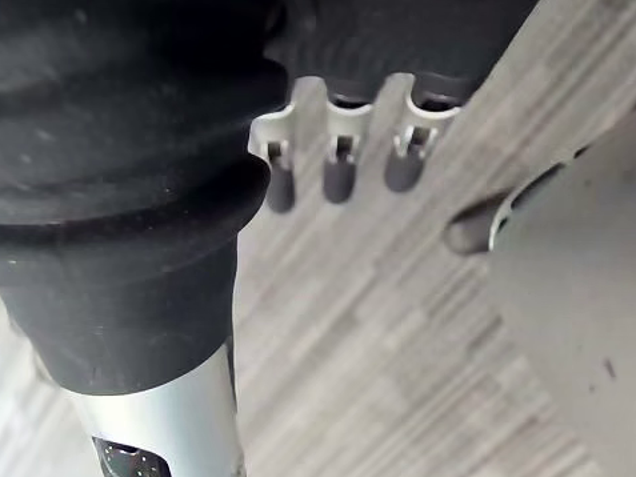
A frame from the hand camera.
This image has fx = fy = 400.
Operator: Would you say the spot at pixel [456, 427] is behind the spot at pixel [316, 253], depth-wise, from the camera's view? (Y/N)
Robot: N
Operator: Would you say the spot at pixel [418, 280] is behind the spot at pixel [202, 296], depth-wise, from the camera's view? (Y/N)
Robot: Y
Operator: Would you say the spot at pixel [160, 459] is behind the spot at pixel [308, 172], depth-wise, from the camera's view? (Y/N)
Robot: N
